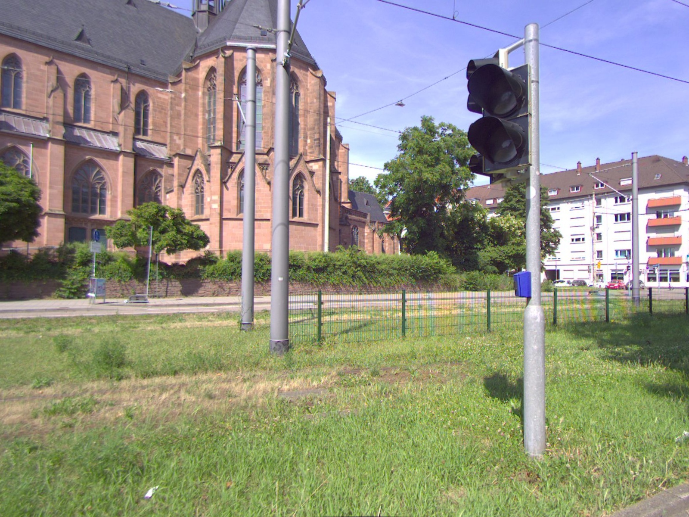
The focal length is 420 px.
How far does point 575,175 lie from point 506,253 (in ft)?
135

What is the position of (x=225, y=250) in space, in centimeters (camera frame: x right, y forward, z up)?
(-797, 2891, 48)

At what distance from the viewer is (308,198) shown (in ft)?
126

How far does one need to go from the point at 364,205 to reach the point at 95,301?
5067 cm

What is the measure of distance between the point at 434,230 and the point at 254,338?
116 feet

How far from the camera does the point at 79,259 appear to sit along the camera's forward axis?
24992 millimetres

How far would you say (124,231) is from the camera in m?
25.3

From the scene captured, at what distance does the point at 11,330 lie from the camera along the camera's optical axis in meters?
11.9

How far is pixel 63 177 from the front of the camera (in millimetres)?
36130

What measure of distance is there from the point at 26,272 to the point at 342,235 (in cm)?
3465

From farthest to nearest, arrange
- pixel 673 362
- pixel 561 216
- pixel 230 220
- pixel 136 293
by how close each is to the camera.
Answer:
1. pixel 561 216
2. pixel 230 220
3. pixel 136 293
4. pixel 673 362

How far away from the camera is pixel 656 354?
721 cm

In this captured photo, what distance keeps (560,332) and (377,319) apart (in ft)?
19.5

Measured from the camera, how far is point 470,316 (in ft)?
45.8

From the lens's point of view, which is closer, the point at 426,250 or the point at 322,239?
the point at 322,239

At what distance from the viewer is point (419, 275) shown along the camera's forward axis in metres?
36.5

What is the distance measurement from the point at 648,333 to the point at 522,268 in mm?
9204

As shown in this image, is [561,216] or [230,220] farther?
[561,216]

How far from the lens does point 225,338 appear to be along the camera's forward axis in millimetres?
9935

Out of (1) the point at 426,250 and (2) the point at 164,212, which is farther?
(1) the point at 426,250

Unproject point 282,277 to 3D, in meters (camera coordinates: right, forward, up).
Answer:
(-1.14, 7.98, -0.33)

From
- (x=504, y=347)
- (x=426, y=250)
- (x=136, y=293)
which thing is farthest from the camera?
(x=426, y=250)

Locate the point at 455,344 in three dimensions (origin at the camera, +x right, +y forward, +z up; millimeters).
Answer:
(2292, 8614, -1710)
